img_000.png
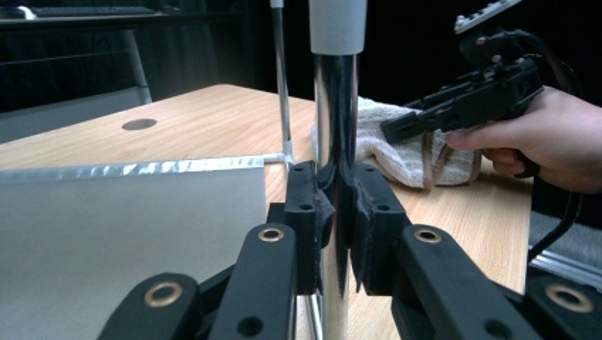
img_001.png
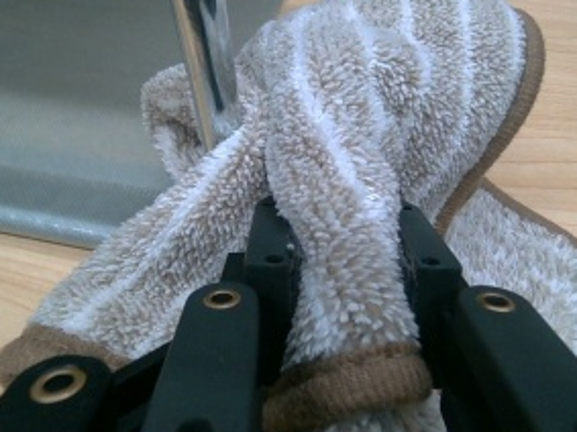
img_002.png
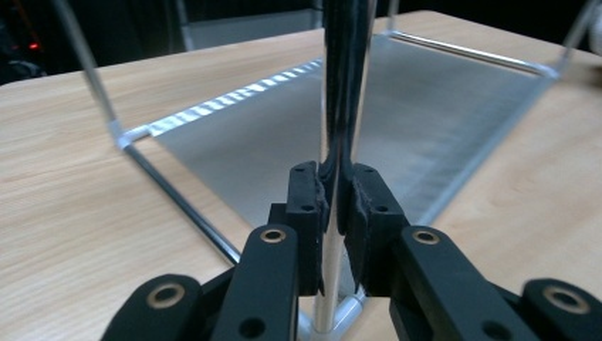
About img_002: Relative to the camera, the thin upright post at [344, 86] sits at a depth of 7.4 cm.
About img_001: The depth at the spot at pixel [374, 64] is 11.8 cm.
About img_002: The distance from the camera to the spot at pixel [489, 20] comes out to 126.4 cm.
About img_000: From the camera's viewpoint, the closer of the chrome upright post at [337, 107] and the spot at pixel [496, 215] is the chrome upright post at [337, 107].
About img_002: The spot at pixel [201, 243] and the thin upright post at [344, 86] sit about 17.3 cm from each other.
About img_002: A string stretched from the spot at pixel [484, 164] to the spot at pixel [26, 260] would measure 36.0 cm.
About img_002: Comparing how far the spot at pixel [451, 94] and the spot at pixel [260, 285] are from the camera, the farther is the spot at pixel [451, 94].
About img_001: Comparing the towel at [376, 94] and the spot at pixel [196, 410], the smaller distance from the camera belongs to the spot at pixel [196, 410].
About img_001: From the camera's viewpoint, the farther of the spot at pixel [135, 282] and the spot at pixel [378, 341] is the spot at pixel [135, 282].
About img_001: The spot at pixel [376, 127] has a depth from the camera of 11.0 cm.
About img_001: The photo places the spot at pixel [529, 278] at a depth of 13.0 cm.
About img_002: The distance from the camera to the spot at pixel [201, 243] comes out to 21.1 cm.
